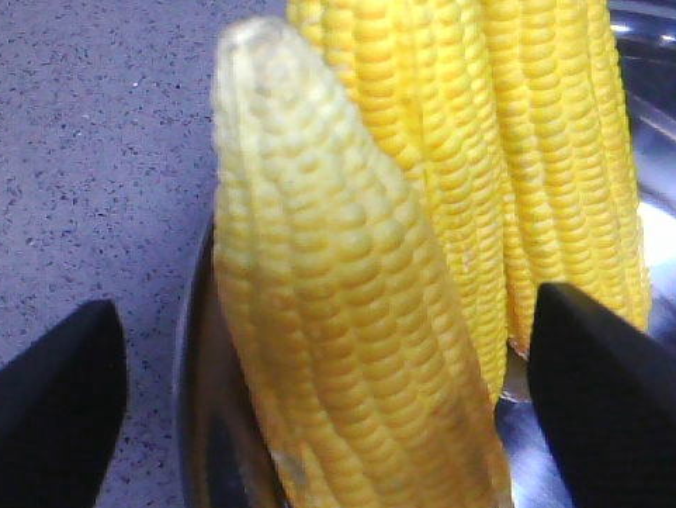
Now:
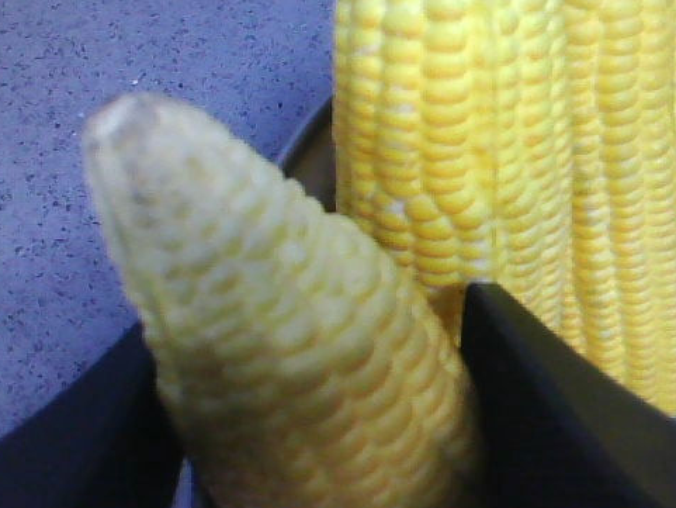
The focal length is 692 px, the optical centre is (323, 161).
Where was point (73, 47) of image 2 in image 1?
[77, 53]
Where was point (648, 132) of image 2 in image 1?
[570, 96]
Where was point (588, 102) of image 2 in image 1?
[514, 69]
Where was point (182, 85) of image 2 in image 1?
[179, 86]
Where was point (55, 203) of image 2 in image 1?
[63, 197]
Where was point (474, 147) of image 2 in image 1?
[401, 98]
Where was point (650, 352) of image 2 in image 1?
hidden
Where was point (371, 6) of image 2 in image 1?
out of view
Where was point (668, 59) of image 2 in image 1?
[581, 31]
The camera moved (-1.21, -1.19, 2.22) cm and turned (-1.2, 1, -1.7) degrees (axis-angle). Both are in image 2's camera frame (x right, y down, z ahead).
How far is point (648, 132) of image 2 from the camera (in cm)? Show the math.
Match in image 1: (570, 96)
Lens distortion: small
With the camera's turn undone = (570, 96) rotated by (1.2, -1, 1.7) degrees = (559, 89)
Disparity in x = 559 − 648 = -89 px
Pixels from centre = 559 − 323 = 236 px
Depth = (focal length × move right − pixels from centre × move ahead) / disparity = (692 × (-1.21) − 236 × 2.22) / (-89) = (-837.32 − 523.92) / (-89) = -1361.24 / (-89) = 15.3 cm
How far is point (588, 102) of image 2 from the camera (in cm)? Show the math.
Match in image 1: (514, 69)
Lens distortion: small
With the camera's turn undone = (514, 69) rotated by (1.2, -1, 1.7) degrees = (504, 60)
Disparity in x = 504 − 588 = -84 px
Pixels from centre = 504 − 323 = 181 px
Depth = (focal length × move right − pixels from centre × move ahead) / disparity = (692 × (-1.21) − 181 × 2.22) / (-84) = (-837.32 − 401.82) / (-84) = -1239.14 / (-84) = 14.8 cm
